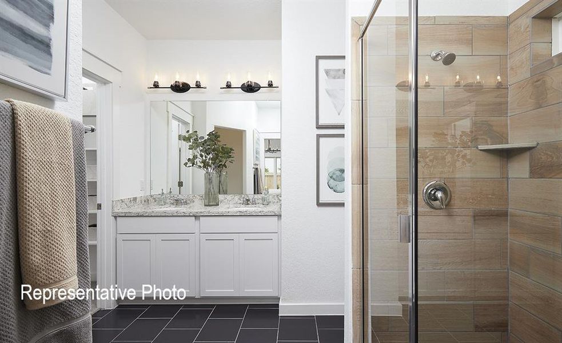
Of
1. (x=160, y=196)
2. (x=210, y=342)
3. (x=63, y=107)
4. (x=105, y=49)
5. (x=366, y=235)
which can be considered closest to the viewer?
(x=63, y=107)

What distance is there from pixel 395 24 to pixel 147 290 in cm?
281

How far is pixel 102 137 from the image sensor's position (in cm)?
296

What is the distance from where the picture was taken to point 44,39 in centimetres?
91

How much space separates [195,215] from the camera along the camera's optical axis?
307 centimetres

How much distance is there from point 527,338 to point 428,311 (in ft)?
0.96

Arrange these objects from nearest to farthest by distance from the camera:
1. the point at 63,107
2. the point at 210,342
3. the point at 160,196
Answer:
the point at 63,107
the point at 210,342
the point at 160,196

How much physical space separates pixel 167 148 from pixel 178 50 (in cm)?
101

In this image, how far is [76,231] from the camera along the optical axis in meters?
0.88

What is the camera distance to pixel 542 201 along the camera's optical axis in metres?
0.82

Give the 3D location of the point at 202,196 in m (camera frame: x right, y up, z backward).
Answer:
(-0.80, -0.26, -3.61)

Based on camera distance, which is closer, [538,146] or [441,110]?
[538,146]

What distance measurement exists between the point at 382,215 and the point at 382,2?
3.04ft

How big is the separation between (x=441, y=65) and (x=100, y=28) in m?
2.73

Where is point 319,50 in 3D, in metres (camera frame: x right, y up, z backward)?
(0.32, 0.99, -2.90)

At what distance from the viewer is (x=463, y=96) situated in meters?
1.02

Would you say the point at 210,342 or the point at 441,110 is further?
the point at 210,342

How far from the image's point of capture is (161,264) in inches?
120

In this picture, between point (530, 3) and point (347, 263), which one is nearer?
point (530, 3)

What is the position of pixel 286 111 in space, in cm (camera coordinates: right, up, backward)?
(4, 49, -290)

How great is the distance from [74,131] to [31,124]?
0.17 metres

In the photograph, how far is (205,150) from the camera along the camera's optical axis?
11.7ft

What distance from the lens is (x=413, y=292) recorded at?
1.19 m
